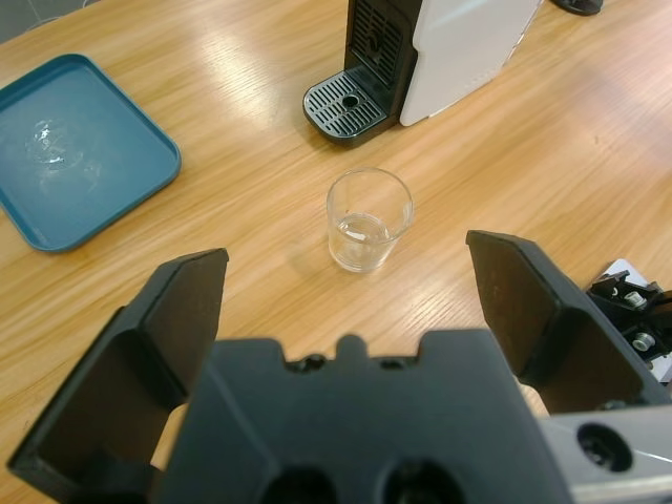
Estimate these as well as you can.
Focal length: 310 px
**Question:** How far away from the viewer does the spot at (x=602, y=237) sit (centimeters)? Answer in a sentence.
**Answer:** The z-distance from the camera to the spot at (x=602, y=237) is 36.1 centimeters.

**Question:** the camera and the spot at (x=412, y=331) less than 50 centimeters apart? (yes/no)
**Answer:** Yes

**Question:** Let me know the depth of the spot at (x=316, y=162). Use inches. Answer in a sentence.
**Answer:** The estimated depth of the spot at (x=316, y=162) from the camera is 14.2 inches.

